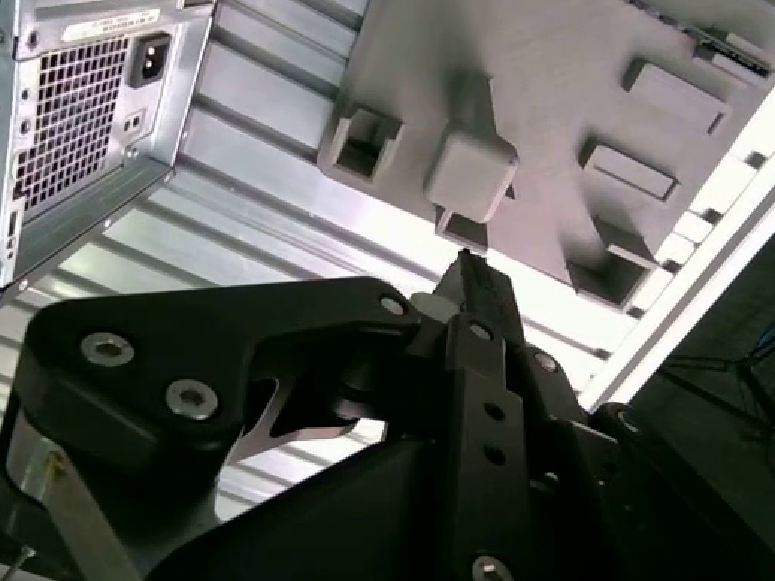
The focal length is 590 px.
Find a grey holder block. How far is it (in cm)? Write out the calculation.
Location: (611, 286)
Edges: (592, 298), (632, 233)
Apparent size = sqrt((632 - 592)**2 + (298 - 233)**2) = 76 px
Real size ~ 4.7 cm
Depth = focal length * real size / apparent size = 590 * 4.7 / 76 = 36.5 cm
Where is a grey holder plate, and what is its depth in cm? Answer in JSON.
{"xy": [518, 108], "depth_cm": 33.4}
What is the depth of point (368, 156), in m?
0.336
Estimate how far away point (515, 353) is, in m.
0.126
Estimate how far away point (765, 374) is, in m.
1.413
